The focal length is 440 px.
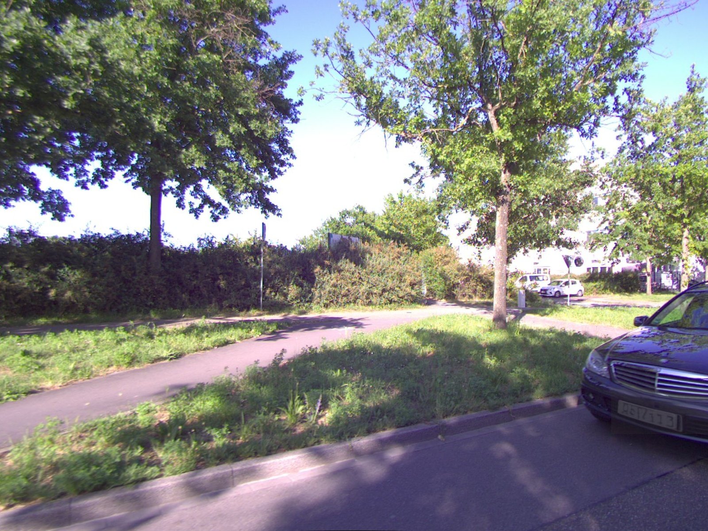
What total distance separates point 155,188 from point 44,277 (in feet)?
13.5

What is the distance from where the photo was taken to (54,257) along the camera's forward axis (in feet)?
42.8

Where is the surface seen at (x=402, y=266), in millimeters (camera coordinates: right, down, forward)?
(2200, 52, 19421)

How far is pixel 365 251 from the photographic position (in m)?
18.7

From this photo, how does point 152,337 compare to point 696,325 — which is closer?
point 696,325

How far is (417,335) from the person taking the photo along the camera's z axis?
8777 millimetres

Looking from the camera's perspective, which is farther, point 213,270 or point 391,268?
point 391,268

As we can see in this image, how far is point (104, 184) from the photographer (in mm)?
15966

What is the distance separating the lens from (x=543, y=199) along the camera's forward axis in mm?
22727

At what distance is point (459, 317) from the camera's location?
12066 mm

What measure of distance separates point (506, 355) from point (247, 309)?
30.5 ft

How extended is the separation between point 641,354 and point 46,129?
7.58m

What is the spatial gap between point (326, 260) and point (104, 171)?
8.12 m

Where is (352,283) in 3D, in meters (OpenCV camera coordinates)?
(-0.04, 0.70, 17.13)

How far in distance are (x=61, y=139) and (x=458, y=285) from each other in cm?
1978

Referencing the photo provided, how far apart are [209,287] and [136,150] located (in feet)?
29.3

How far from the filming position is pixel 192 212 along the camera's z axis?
17.8 meters

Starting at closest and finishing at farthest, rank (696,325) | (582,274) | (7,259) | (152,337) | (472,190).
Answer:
(696,325) → (152,337) → (472,190) → (7,259) → (582,274)

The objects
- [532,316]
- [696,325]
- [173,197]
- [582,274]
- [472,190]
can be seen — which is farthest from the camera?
[582,274]

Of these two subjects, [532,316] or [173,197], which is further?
[173,197]

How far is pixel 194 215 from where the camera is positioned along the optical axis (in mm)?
17839

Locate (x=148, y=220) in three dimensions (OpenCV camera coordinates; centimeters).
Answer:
(-679, -144, 1445)

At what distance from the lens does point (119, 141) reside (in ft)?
21.9
